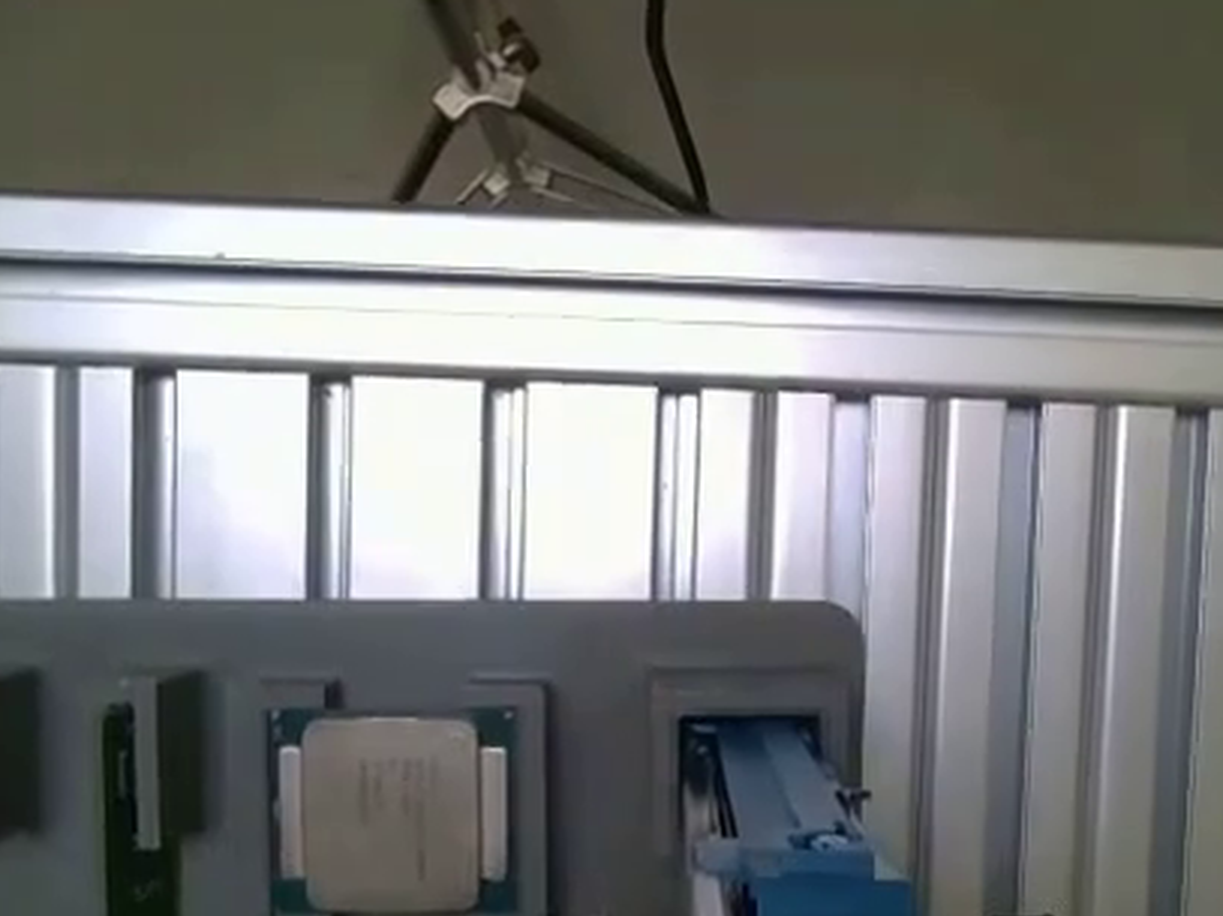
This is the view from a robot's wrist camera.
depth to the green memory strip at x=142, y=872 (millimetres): 252
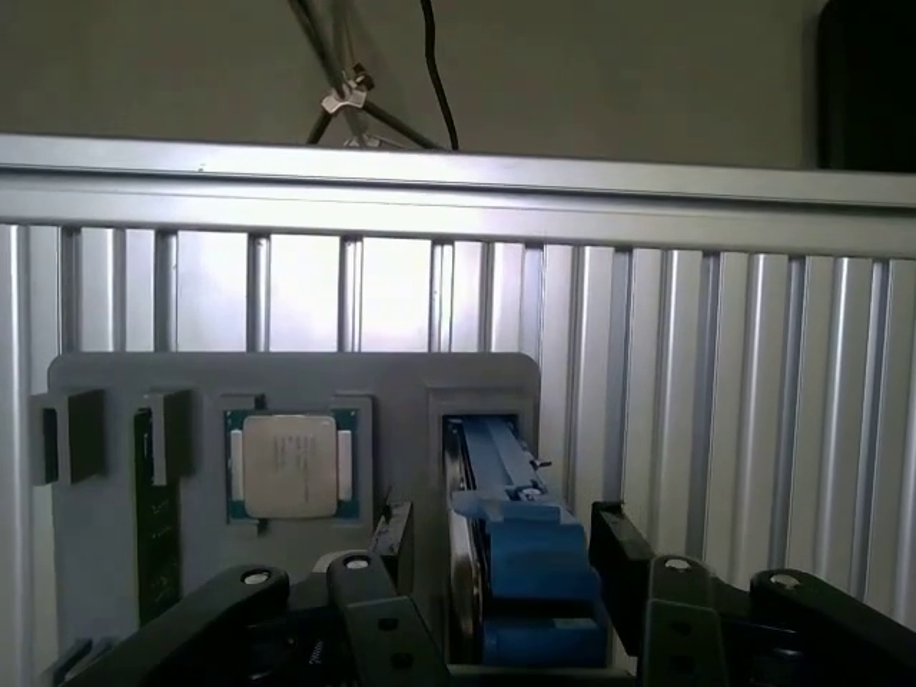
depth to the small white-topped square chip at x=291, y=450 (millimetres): 231
